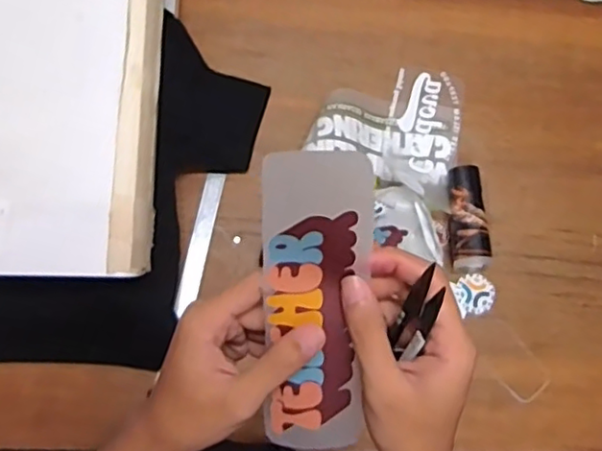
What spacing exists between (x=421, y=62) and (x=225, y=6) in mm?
311

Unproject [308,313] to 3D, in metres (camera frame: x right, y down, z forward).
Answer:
(0.004, 0.050, 0.342)

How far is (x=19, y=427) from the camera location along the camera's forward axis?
78.9 centimetres

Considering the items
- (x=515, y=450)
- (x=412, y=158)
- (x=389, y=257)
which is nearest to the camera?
(x=389, y=257)

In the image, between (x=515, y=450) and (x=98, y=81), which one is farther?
(x=515, y=450)

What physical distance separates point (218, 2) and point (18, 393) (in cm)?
62.8

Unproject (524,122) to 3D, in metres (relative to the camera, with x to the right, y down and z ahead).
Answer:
(0.336, -0.155, 0.905)

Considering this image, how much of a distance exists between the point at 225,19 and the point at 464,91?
0.38 m

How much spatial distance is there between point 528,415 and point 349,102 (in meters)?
0.50

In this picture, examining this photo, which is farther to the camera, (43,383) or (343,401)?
(43,383)

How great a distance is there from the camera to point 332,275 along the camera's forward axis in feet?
1.10

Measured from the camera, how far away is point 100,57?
27.29 inches

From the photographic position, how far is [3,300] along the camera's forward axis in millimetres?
778

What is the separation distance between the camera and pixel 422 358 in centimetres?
33.0

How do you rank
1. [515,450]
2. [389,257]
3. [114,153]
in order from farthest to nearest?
1. [515,450]
2. [114,153]
3. [389,257]

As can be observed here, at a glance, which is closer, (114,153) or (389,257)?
(389,257)

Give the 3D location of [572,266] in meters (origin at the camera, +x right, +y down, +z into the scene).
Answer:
(0.387, 0.058, 0.858)

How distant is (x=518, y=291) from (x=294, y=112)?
40.8 centimetres

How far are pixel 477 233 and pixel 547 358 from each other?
0.657ft

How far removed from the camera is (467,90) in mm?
908

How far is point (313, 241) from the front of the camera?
1.058 feet

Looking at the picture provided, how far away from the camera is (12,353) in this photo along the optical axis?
2.648 ft

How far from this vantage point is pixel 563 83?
926 millimetres
